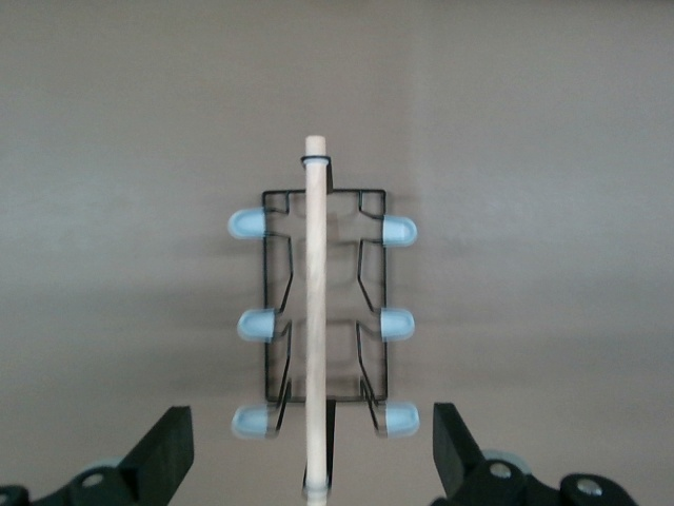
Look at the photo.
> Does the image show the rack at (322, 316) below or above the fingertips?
Above.
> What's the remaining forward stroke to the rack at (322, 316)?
3.8 inches.
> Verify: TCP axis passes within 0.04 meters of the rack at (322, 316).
Yes.
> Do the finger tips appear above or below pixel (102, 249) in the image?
Below.
